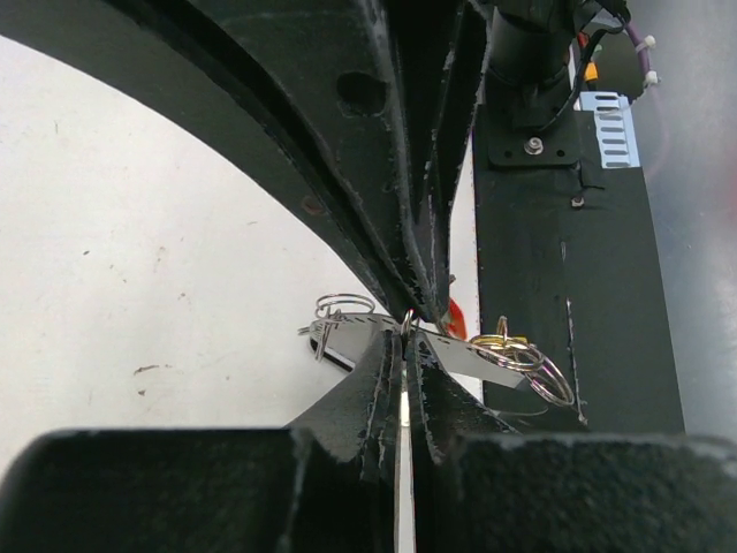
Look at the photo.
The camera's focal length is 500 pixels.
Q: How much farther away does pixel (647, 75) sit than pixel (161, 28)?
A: Around 31.6 centimetres.
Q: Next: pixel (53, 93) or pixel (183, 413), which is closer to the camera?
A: Pixel (183, 413).
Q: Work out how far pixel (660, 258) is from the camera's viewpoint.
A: Around 34.0 centimetres.
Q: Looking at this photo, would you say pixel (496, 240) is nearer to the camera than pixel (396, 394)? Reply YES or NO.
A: NO.
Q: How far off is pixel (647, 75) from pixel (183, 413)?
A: Around 43.4 centimetres.
